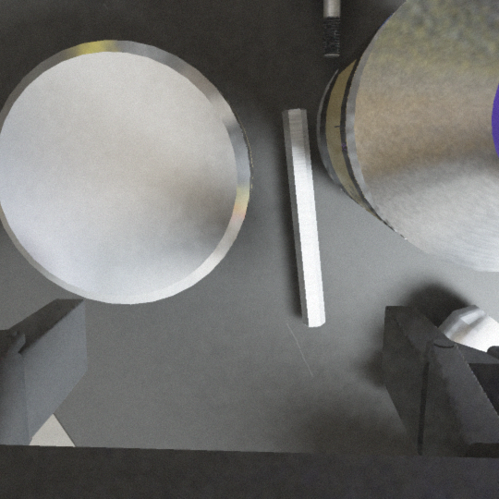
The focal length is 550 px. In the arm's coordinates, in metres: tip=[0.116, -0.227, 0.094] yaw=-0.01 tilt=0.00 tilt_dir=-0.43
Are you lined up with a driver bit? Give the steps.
Driver bit: at (304, 216)
Spot straight below the gripper: (241, 291)
Offset right in the picture: about 0.024 m
Offset up in the picture: about 0.031 m
Picture right, in the arm's axes = (cos(yaw), sin(yaw)) = (cos(-0.01), sin(-0.01)) = (1.000, -0.010)
Picture up, in the arm's axes = (-sin(yaw), cos(yaw)) = (0.010, 1.000)
Move = offset right * picture right + offset up * picture up = 0.024 * (1.000, -0.010) + 0.031 * (0.010, 1.000) = (0.024, 0.031) m
Target = tip + move = (0.116, -0.227) + (0.024, 0.031) = (0.140, -0.196) m
Distance to move = sqrt(0.024^2 + 0.031^2) = 0.039 m
Lined up (within 0.02 m)? 0.039 >= 0.02, so no
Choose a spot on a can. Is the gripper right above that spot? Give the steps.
Can: at (120, 172)
Spot straight below the gripper: (241, 291)
Offset right in the picture: about -0.036 m
Offset up in the picture: about 0.049 m
Picture right, in the arm's axes = (cos(yaw), sin(yaw)) = (cos(-0.01), sin(-0.01)) = (1.000, -0.010)
Picture up, in the arm's axes = (-sin(yaw), cos(yaw)) = (0.010, 1.000)
Move = offset right * picture right + offset up * picture up = -0.036 * (1.000, -0.010) + 0.049 * (0.010, 1.000) = (-0.036, 0.049) m
Target = tip + move = (0.116, -0.227) + (-0.036, 0.049) = (0.080, -0.178) m
Distance to move = sqrt((-0.036)^2 + 0.049^2) = 0.061 m
Lined up (within 0.02 m)? 0.061 >= 0.02, so no
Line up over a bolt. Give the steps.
Bolt: at (331, 28)
Spot straight below the gripper: (241, 291)
Offset right in the picture: about 0.030 m
Offset up in the picture: about 0.096 m
Picture right, in the arm's axes = (cos(yaw), sin(yaw)) = (cos(-0.01), sin(-0.01)) = (1.000, -0.010)
Picture up, in the arm's axes = (-sin(yaw), cos(yaw)) = (0.010, 1.000)
Move = offset right * picture right + offset up * picture up = 0.030 * (1.000, -0.010) + 0.096 * (0.010, 1.000) = (0.031, 0.096) m
Target = tip + move = (0.116, -0.227) + (0.031, 0.096) = (0.147, -0.131) m
Distance to move = sqrt(0.031^2 + 0.096^2) = 0.101 m
Lined up before the move (within 0.02 m)? 0.101 >= 0.02, so no
